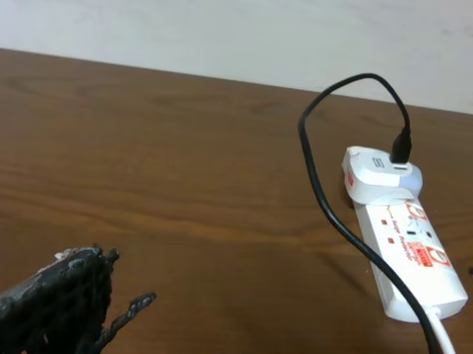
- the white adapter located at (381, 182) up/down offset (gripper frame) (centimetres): down by 10.2
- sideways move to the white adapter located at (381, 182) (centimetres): right by 8.4
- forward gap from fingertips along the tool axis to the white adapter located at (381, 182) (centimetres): 22.6
